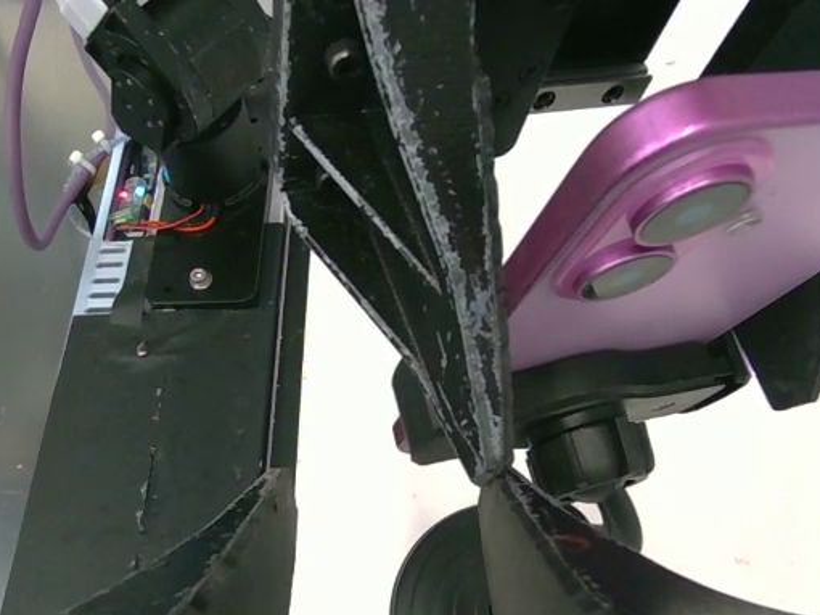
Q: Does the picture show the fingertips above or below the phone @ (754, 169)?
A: In the picture, the fingertips are below the phone @ (754, 169).
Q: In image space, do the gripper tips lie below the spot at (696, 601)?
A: No.
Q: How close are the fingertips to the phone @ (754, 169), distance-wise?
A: Around 8.9 cm to the phone @ (754, 169).
